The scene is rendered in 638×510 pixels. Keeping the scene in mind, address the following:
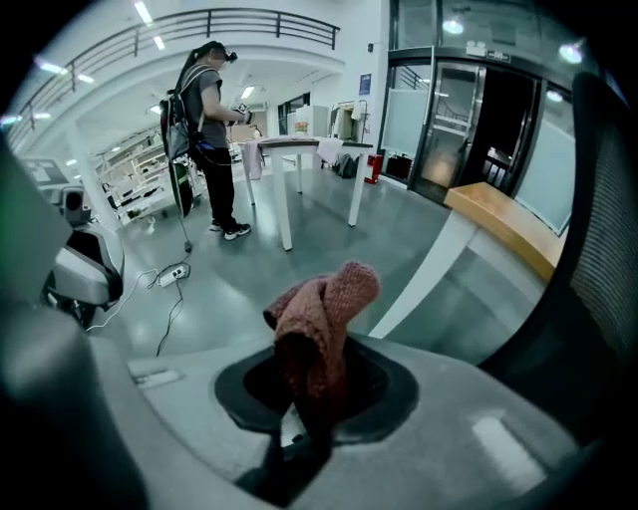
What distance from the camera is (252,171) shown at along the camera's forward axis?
2.799ft

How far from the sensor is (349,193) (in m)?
2.077

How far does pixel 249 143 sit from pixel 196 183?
179.8 centimetres

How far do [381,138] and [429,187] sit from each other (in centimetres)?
134.0

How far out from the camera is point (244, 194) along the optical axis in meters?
2.046

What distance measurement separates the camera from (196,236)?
4.229ft

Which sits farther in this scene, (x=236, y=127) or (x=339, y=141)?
(x=236, y=127)

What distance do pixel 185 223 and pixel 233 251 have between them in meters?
1.072

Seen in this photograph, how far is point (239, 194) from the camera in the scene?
2.056 metres

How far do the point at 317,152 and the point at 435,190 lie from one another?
2.451m

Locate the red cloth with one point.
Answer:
[324,320]

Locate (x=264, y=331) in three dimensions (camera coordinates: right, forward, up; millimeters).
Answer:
(-290, 719, -380)

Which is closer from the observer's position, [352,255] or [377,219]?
[352,255]

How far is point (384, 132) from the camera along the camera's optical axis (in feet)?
7.580

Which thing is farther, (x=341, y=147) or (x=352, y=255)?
(x=352, y=255)

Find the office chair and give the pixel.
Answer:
[600, 250]

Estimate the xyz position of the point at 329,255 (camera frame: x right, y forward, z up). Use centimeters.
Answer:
(6.9, 113.1, 2.2)

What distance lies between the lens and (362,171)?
1072mm

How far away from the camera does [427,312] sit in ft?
2.600
